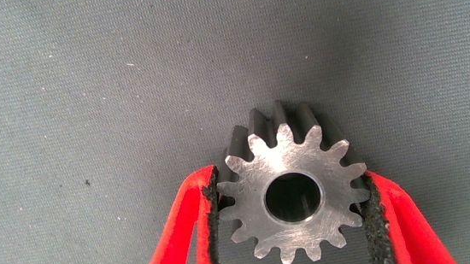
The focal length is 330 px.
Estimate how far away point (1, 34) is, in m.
0.101
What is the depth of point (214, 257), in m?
0.069
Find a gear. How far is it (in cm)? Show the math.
Pixel: (292, 193)
Edges: (277, 247), (315, 118)
Size in pixels = sqrt((315 - 277)^2 + (247 - 118)^2) = 134 px
True size ≈ 3.7 cm
Depth = focal length * true size / size in pixels = 330 * 3.7 / 134 = 9.1 cm
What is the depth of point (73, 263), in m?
0.121
